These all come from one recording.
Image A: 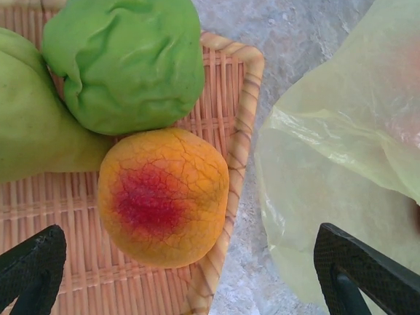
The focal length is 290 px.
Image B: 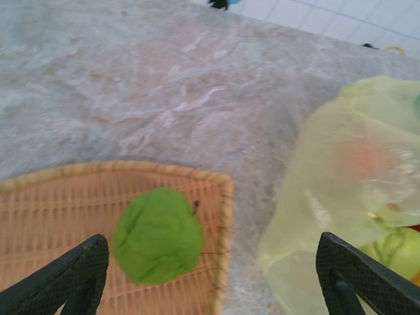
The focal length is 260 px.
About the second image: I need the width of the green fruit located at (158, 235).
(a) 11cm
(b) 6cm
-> (b) 6cm
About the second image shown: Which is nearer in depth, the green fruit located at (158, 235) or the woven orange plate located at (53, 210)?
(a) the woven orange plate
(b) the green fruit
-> (b) the green fruit
